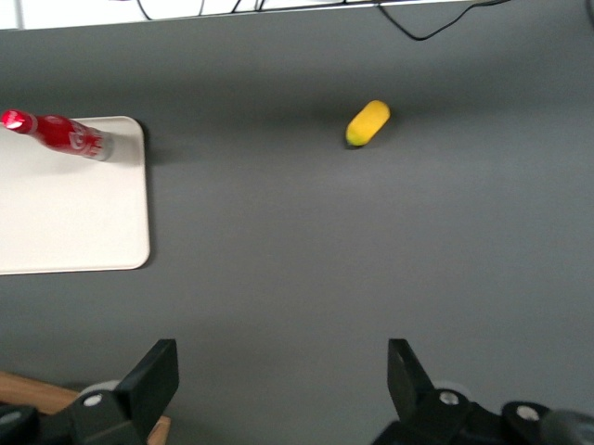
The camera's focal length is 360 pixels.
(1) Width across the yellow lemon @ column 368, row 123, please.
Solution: 4.4 cm.
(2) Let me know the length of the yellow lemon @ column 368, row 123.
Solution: 8.9 cm.
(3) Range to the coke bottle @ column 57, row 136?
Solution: 49.1 cm.
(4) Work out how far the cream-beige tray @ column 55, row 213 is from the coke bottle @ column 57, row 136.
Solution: 19.8 cm.
